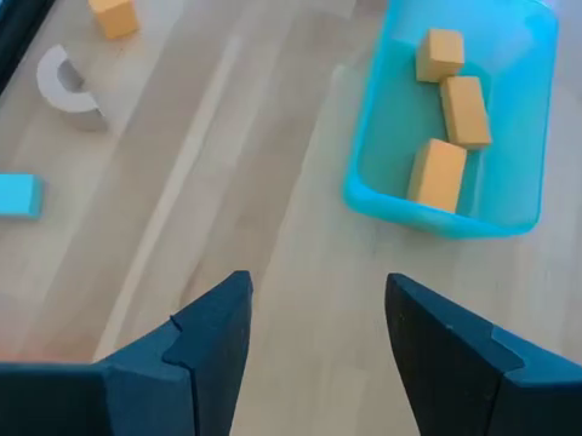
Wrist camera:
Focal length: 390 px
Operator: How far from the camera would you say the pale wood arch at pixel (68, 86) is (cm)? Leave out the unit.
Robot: 29.7
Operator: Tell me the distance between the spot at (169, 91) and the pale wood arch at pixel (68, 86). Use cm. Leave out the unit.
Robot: 7.5
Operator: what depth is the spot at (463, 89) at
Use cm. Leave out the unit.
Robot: 33.8
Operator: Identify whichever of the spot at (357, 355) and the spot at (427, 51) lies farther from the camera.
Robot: spot at (427, 51)
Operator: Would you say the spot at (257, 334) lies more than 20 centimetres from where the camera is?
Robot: yes
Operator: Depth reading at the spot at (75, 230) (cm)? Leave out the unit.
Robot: 28.6
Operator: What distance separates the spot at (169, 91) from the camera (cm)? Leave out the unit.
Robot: 32.3
